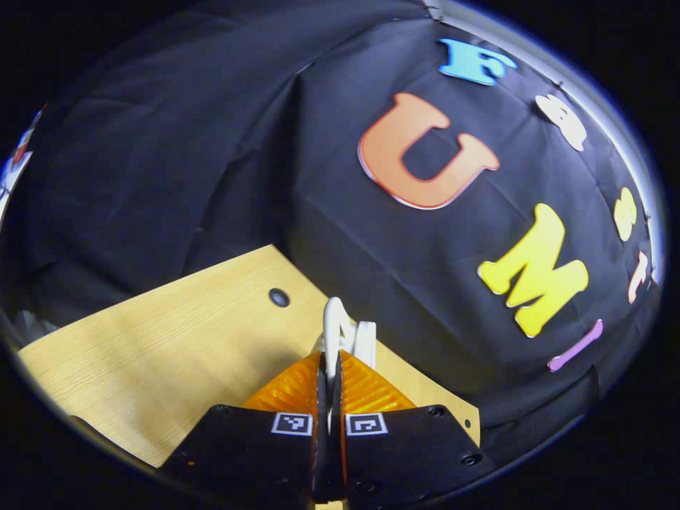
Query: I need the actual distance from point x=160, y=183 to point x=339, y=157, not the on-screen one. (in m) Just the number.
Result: 0.465
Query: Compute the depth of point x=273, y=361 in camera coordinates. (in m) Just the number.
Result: 0.314
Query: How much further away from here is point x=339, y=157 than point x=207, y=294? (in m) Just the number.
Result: 0.149
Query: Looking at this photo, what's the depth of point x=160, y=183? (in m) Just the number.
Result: 0.410
